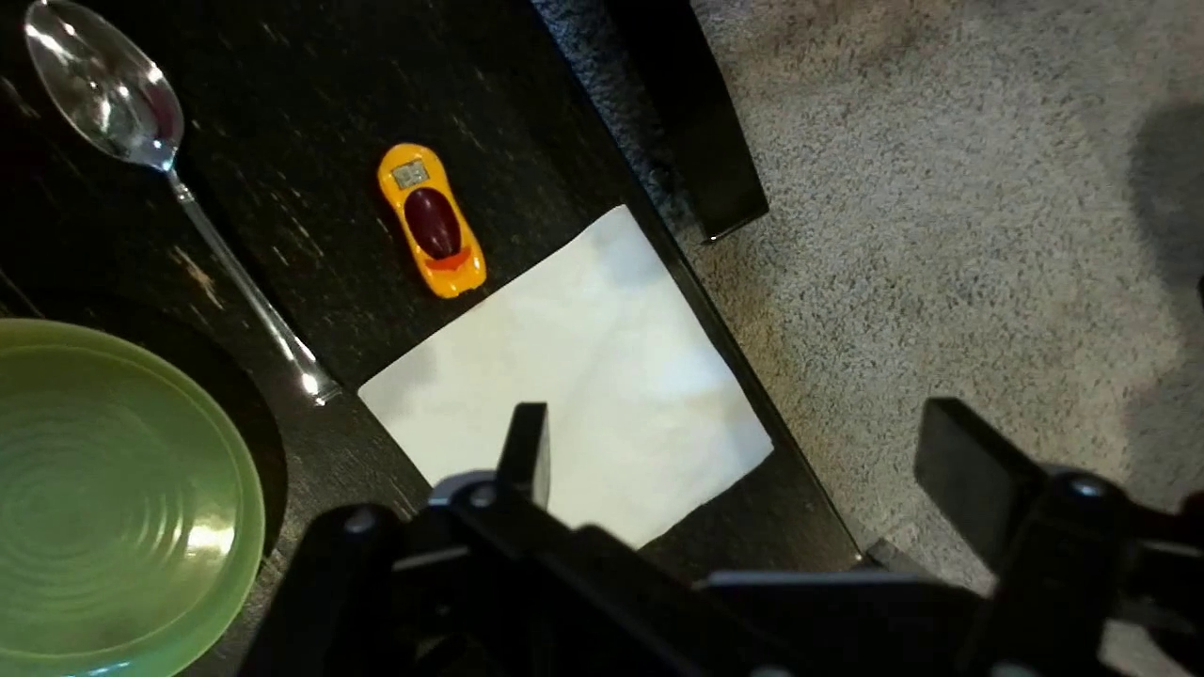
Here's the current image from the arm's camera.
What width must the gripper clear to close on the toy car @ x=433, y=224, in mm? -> Maybe 27 millimetres.
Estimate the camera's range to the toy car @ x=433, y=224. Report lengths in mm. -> The camera is 318 millimetres from the toy car @ x=433, y=224.
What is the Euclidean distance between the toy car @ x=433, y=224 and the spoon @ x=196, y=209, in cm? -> I'd say 10.4 centimetres.
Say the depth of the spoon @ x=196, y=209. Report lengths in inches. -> 12.2 inches or so.
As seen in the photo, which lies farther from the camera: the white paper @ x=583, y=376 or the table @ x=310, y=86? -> Looks like the white paper.
